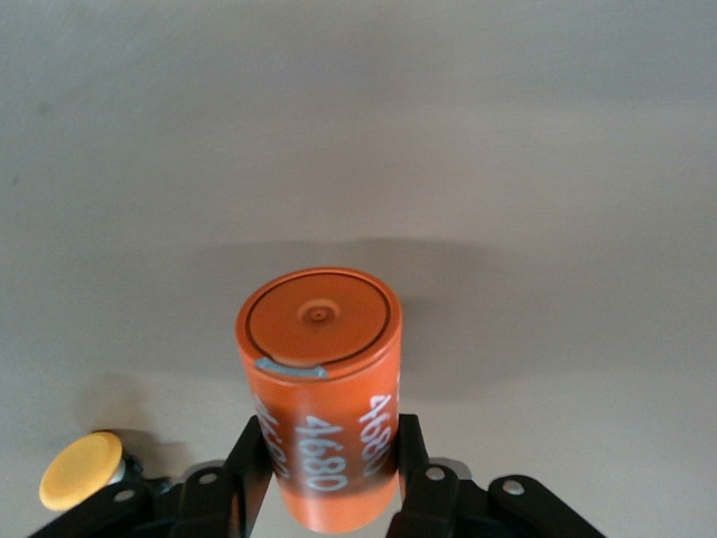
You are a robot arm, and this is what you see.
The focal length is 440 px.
So how far away from us is point [379, 487] in this picture? (in cm)
13.4cm
Under 7cm from the camera, point [303, 464]? Yes or no?
no
Who's closer to the camera, point [431, 483] or point [699, 392]?
point [431, 483]
